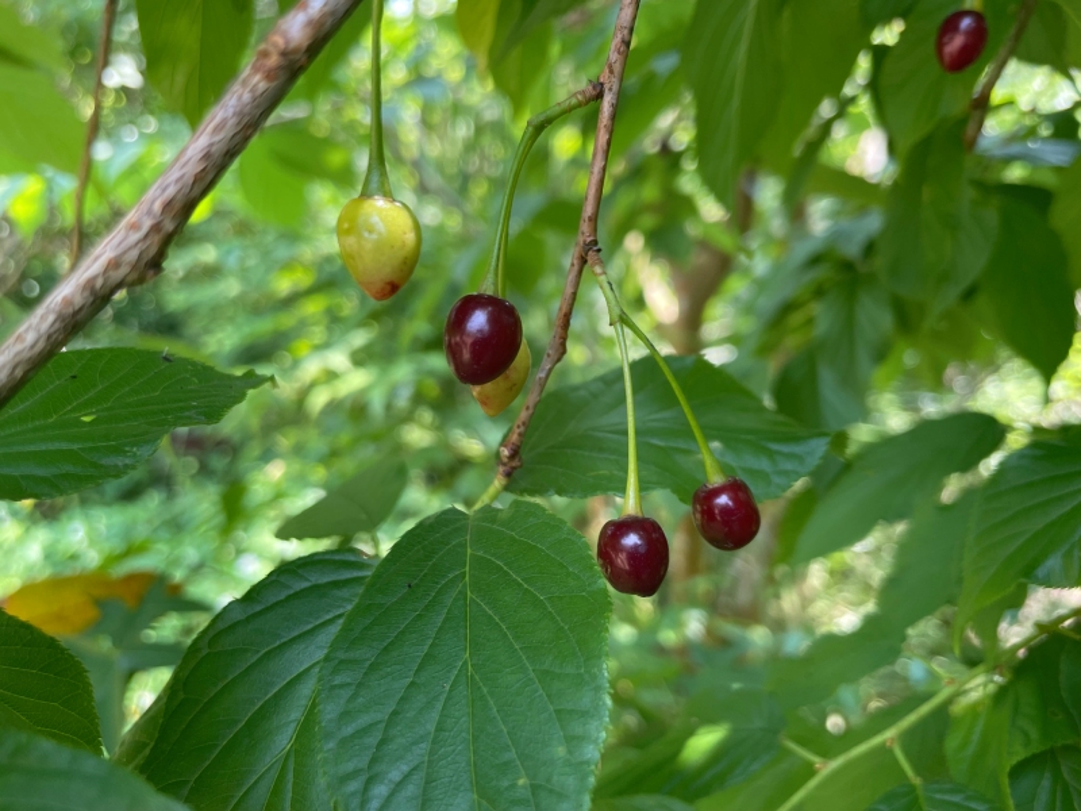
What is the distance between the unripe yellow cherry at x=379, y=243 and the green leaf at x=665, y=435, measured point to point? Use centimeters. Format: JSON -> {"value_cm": 5.1}
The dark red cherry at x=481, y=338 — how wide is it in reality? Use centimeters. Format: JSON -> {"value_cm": 1.0}
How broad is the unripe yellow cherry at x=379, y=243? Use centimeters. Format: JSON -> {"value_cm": 1.1}
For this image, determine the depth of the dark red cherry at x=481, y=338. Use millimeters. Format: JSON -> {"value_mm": 136}
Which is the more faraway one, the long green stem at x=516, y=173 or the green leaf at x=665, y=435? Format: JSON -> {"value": "green leaf"}
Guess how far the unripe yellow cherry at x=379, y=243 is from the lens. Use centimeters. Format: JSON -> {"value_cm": 14.5}
